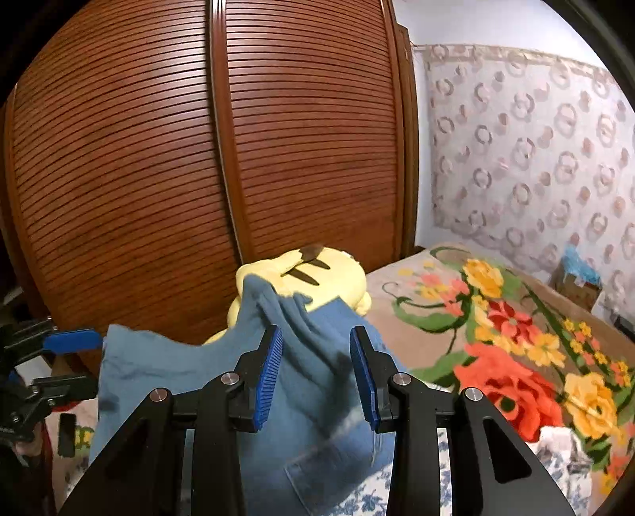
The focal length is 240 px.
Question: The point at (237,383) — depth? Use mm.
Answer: 80

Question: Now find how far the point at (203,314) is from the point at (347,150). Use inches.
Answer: 29.9

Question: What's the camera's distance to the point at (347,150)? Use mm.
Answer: 815

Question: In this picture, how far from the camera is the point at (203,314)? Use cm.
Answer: 78.4

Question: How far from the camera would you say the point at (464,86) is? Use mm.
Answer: 1168

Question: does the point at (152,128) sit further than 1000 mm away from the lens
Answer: no

